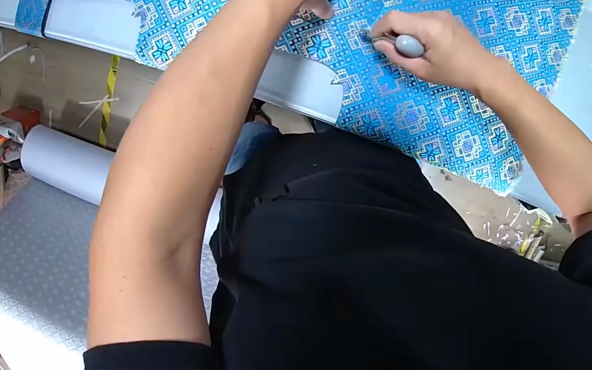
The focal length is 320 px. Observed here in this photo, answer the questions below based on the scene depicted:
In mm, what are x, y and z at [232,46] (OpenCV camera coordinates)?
(-48, -97, 213)

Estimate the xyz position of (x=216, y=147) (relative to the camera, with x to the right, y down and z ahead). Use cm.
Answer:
(-5.4, -2.5, 21.4)

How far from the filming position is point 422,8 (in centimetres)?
36.4

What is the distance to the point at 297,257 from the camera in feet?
0.842

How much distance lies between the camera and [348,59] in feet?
1.321

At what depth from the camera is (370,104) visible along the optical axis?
0.420 metres

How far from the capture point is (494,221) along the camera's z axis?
152.3 cm

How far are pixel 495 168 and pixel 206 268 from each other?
44.7 centimetres

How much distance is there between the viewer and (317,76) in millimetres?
418

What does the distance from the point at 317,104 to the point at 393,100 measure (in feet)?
0.341

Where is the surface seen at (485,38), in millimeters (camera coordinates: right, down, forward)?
(270, -217, 378)

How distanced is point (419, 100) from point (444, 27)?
0.514ft

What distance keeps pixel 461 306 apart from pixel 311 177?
236 mm

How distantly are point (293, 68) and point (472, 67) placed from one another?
232 millimetres

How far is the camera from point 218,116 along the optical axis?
21.0cm

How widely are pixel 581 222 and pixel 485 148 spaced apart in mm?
203

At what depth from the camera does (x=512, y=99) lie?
0.919 ft

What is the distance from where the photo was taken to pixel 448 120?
0.426m
